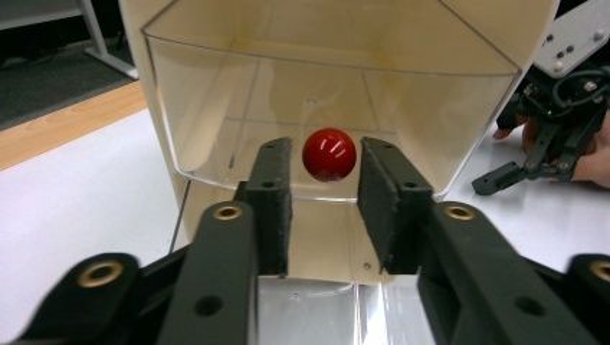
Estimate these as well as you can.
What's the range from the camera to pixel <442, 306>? Around 70 millimetres.
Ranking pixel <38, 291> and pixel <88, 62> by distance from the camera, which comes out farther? Pixel <88, 62>.
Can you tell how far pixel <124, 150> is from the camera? Around 293 millimetres.
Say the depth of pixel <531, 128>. Around 330 millimetres.
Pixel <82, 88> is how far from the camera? Around 1442 millimetres.
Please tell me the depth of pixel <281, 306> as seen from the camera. Around 201 millimetres.
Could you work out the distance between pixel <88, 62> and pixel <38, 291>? Around 1850 millimetres.
